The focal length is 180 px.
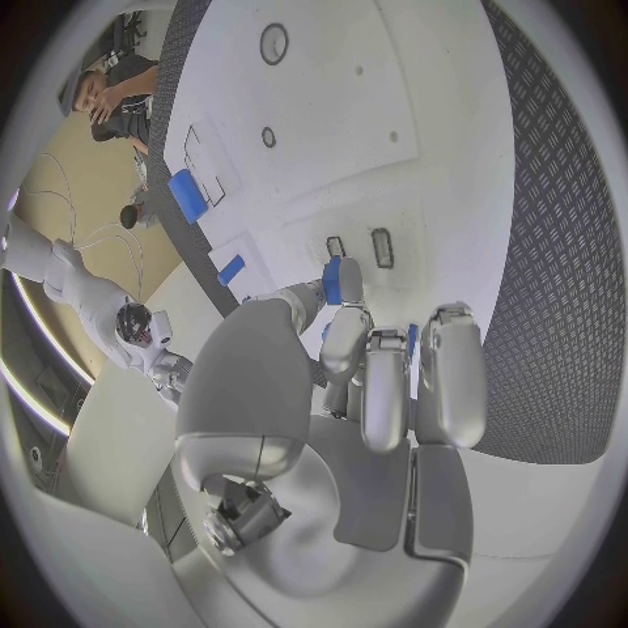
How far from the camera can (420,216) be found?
0.08 metres

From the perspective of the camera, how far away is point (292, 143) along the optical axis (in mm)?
95

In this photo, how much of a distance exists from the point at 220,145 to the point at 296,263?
12.3 centimetres

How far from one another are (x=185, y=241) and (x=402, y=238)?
0.45m

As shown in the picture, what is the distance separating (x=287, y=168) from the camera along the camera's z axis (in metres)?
0.11

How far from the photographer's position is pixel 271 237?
0.17 meters

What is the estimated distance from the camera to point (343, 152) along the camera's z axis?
84mm

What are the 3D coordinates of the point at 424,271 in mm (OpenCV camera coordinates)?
(69, -23, 101)

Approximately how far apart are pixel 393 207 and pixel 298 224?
0.253ft

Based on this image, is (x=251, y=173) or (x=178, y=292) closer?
(x=251, y=173)

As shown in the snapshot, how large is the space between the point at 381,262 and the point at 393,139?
0.06m

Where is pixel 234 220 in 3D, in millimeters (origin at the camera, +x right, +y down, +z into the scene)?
(-98, -91, 190)

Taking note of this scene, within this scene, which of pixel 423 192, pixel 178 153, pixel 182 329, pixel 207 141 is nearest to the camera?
pixel 423 192

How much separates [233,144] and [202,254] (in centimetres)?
26.4

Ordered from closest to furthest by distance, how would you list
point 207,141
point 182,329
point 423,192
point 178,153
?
point 423,192 < point 207,141 < point 178,153 < point 182,329

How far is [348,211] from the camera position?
0.11 metres

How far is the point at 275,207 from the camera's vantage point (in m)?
0.14

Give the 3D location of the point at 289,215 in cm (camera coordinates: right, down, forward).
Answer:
(-2.3, -6.7, 13.9)

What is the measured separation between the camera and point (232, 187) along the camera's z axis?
145 millimetres

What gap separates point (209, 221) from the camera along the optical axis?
0.23m

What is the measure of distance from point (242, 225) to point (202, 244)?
0.17 metres

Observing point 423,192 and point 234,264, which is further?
point 234,264
